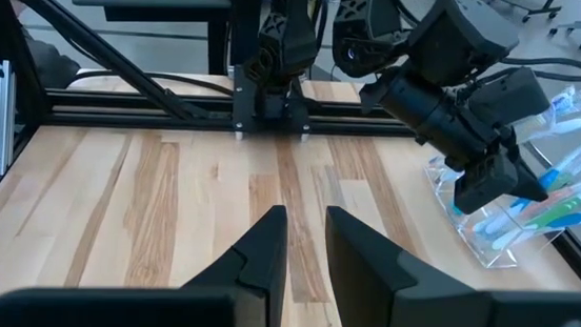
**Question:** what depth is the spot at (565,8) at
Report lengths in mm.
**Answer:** 4190 millimetres

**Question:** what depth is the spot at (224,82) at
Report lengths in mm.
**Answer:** 659 millimetres

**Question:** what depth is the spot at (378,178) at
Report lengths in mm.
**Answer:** 521 millimetres

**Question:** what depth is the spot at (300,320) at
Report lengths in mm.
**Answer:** 348 millimetres

